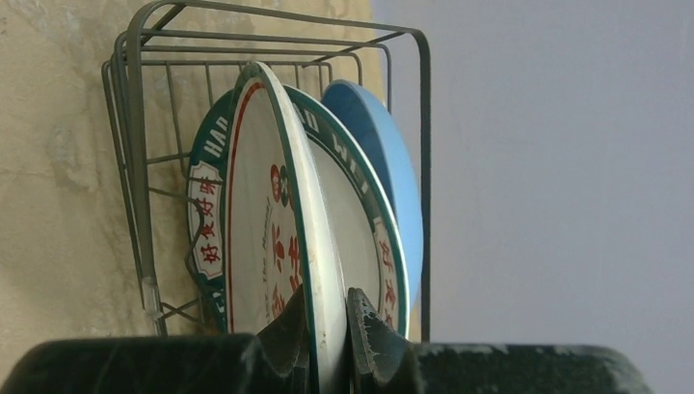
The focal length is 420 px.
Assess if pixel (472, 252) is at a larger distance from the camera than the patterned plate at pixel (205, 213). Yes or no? Yes
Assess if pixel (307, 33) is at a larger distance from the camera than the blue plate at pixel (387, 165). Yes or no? Yes
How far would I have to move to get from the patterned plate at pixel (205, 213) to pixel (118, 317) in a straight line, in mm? 93 millimeters
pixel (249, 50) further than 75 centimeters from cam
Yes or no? No
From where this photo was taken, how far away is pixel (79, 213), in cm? 26.1 centimeters
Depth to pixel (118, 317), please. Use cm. 28.9 centimeters
